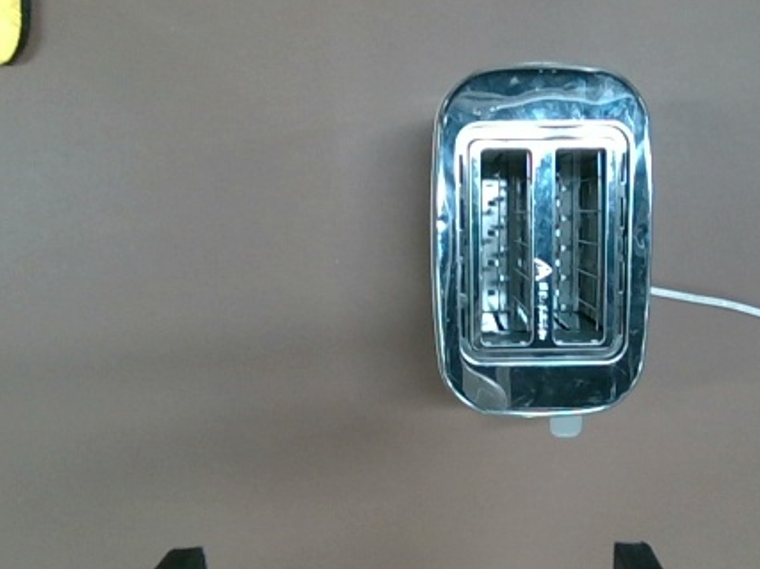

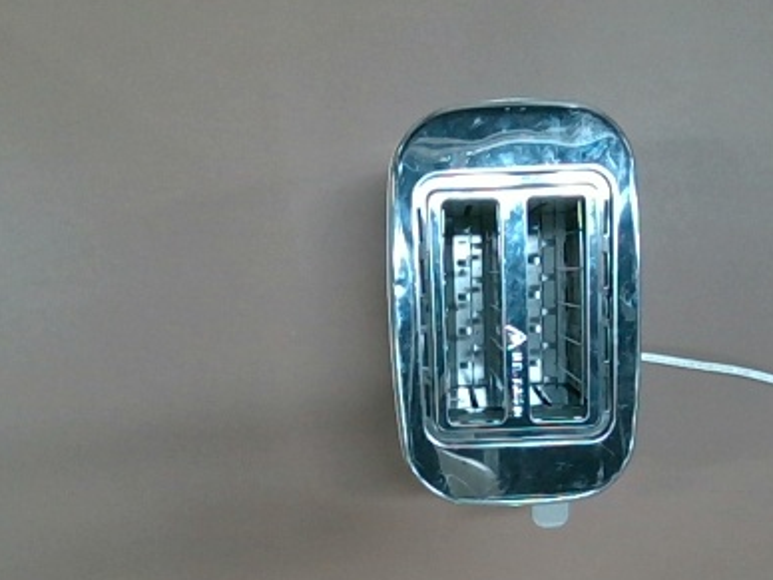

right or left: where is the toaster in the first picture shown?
right
